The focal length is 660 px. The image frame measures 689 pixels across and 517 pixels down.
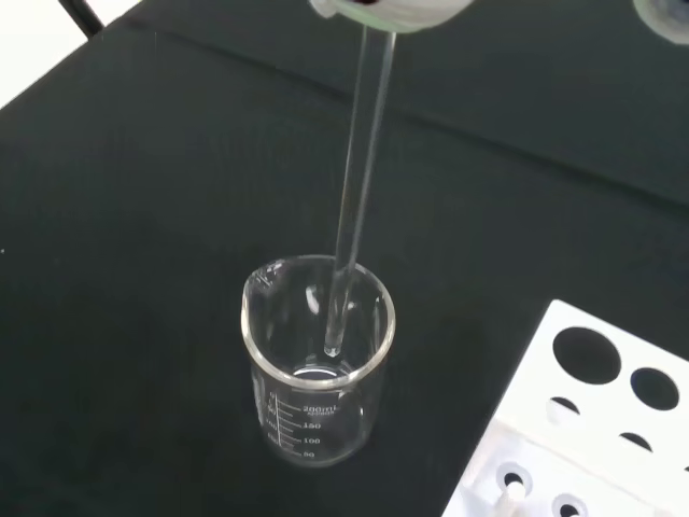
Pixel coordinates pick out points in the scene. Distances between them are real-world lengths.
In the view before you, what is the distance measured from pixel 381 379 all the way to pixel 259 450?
8.8cm

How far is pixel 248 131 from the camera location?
0.511 metres

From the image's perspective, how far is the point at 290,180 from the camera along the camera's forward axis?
0.480 m

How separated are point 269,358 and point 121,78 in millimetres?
321

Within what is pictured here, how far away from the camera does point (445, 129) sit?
522 millimetres

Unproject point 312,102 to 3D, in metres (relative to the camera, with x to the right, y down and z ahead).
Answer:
(-0.028, -0.128, 0.535)

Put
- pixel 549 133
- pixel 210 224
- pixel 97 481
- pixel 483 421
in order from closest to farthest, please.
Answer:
pixel 97 481, pixel 483 421, pixel 210 224, pixel 549 133

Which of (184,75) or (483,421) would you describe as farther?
(184,75)

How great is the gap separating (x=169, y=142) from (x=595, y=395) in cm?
35.3

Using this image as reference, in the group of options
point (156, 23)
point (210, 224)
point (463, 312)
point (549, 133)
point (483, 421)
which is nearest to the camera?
point (483, 421)

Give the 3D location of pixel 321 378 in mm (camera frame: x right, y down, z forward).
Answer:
(-15, 67, 370)

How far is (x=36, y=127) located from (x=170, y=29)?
0.516ft

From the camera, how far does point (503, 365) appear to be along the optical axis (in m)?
0.393

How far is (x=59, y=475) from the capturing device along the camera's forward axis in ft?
1.122

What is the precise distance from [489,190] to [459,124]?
7.4cm

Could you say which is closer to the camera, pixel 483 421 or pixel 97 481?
pixel 97 481

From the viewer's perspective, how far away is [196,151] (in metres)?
0.495

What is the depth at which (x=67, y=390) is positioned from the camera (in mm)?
371

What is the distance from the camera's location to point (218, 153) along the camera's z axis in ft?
1.622

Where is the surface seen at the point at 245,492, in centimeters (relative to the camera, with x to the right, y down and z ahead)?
(-5.2, 12.0, 34.1)

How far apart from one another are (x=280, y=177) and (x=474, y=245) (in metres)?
0.149

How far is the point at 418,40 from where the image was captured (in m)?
0.597

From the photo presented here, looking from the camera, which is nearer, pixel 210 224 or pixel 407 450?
pixel 407 450
